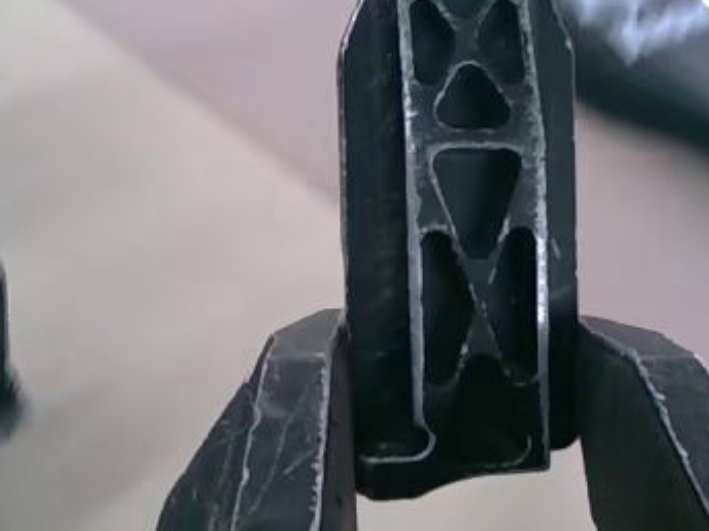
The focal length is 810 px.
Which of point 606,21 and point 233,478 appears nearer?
point 233,478

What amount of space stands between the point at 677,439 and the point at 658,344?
0.054 ft

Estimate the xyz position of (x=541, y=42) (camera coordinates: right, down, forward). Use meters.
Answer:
(0.022, -0.027, 0.095)

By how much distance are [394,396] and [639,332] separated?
0.03m

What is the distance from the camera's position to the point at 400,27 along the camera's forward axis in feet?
0.31

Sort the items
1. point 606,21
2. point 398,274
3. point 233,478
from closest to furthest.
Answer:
point 233,478, point 398,274, point 606,21

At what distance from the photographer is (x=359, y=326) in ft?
0.30

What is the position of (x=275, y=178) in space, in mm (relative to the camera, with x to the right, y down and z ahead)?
(-34, -38, 362)

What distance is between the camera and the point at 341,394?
80 mm

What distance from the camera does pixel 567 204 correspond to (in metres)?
0.09

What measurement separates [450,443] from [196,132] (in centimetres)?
30.0

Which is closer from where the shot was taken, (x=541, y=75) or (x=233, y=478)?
(x=233, y=478)

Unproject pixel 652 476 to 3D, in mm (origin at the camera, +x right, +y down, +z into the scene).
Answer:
(26, 19, 70)

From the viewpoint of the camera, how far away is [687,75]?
46.9 cm

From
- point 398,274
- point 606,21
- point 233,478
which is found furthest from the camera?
point 606,21

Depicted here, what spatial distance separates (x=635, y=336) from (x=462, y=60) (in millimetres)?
37

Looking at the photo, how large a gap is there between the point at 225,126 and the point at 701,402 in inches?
12.92

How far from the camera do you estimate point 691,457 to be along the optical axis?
66 millimetres

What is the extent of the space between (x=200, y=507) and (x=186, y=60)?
36.4cm

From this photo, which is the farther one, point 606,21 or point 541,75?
point 606,21

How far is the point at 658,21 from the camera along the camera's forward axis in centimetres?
51.2

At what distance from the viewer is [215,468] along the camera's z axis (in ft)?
0.23

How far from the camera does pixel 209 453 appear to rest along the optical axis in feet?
0.23
